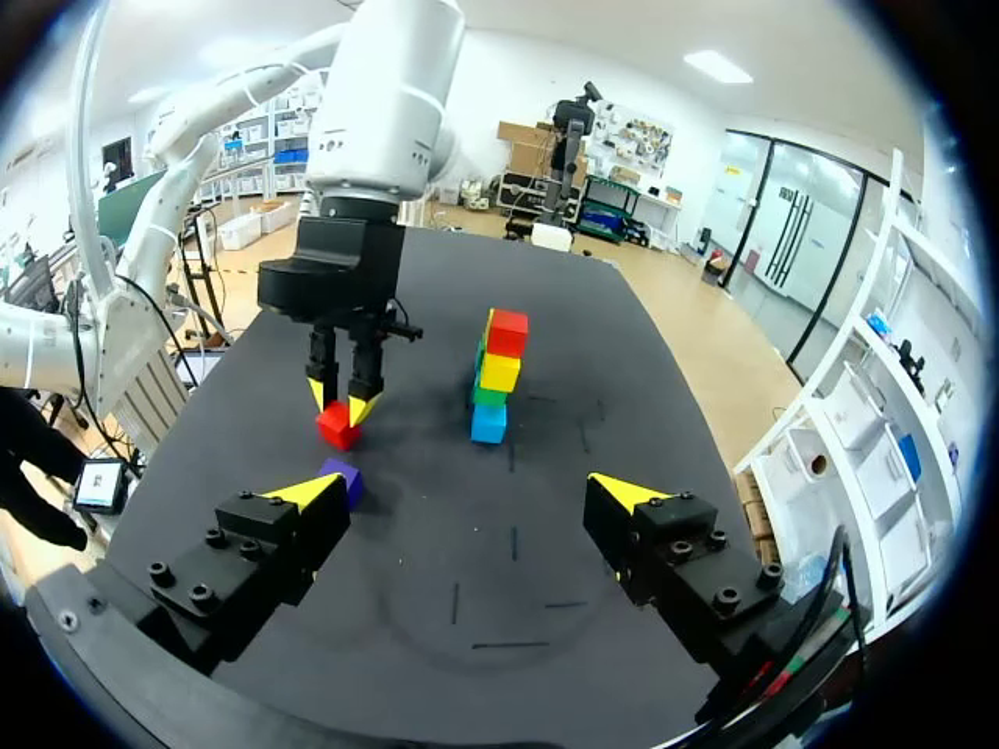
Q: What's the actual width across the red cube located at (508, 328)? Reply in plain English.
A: Around 3.1 cm across.
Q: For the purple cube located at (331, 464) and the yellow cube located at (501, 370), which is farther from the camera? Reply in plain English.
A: Probably the yellow cube.
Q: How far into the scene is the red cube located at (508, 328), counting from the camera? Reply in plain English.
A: 27.3 cm from the camera.
